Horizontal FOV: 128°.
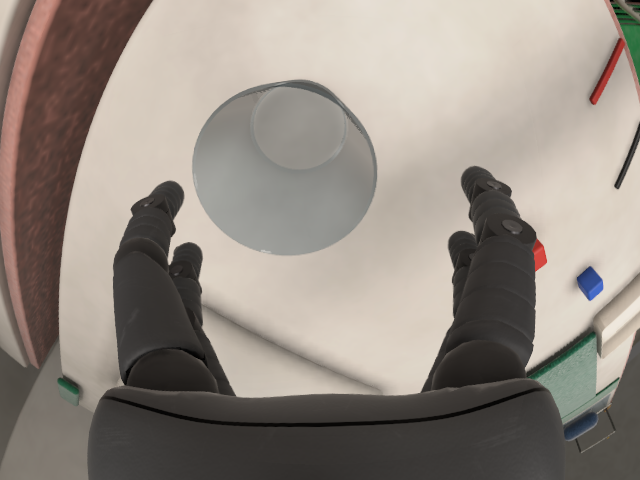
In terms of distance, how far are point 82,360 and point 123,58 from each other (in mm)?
794

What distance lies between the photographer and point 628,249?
0.339m

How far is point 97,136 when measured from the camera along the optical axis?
0.800 ft

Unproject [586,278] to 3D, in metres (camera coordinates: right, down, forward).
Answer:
(0.477, 0.069, 0.351)

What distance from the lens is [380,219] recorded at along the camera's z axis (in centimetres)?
31.0

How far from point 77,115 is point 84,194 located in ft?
0.941

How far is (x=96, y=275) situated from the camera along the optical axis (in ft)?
1.201

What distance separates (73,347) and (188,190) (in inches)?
25.97

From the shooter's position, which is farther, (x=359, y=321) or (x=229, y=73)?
(x=359, y=321)

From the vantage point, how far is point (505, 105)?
23.0cm

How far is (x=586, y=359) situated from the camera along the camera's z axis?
52.4 cm

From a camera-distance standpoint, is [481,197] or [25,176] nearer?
[481,197]

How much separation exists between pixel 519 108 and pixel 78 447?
218.3cm

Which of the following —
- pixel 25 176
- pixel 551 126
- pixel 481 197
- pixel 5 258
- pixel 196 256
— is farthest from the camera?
pixel 5 258

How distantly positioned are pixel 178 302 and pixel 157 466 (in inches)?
1.72

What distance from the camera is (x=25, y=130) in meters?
0.262

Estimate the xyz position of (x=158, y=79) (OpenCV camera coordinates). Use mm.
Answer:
(-158, -157, 218)

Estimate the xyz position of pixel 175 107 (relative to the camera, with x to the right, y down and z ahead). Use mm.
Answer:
(-142, -130, 236)

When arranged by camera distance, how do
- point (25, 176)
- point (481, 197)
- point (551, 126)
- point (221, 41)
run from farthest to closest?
1. point (25, 176)
2. point (551, 126)
3. point (221, 41)
4. point (481, 197)

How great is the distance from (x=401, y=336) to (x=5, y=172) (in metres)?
0.770

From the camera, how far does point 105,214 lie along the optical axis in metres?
0.303

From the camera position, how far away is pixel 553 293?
0.392 metres
